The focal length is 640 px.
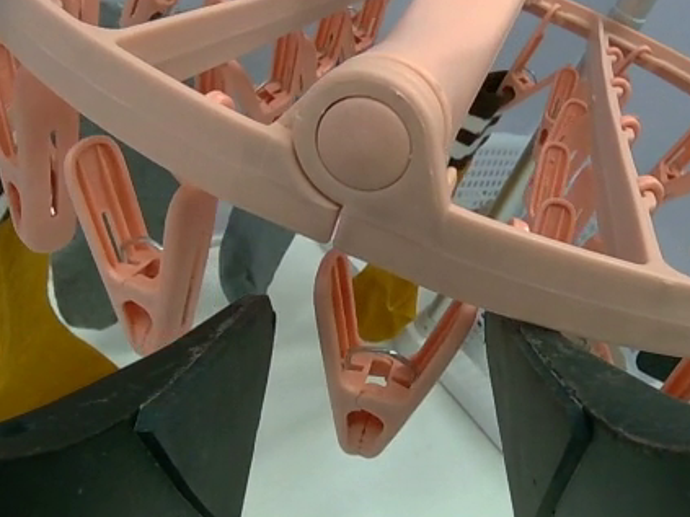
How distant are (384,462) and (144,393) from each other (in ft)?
1.452

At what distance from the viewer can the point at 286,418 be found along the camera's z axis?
0.506 m

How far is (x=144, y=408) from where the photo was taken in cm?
8.5

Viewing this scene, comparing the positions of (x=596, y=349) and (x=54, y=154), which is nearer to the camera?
(x=596, y=349)

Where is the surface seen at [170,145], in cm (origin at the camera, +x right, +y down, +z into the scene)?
(-3.1, -2.0, 11.7)

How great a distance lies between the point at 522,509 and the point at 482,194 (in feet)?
2.280

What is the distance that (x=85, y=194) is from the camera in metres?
0.154

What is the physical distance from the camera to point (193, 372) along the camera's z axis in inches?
3.92

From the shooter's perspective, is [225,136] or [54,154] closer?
[225,136]

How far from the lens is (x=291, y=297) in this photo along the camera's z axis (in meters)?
0.599

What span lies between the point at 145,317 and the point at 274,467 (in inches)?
13.37

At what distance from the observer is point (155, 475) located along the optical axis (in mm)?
84

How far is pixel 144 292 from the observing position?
15.5 cm

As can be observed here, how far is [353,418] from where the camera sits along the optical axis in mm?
156

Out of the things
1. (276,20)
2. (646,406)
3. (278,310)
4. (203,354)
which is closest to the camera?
(646,406)

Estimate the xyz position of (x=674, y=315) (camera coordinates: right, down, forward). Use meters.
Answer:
(0.060, 0.011, 0.112)

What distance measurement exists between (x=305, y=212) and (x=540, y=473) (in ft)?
0.188

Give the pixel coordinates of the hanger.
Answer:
(366, 145)
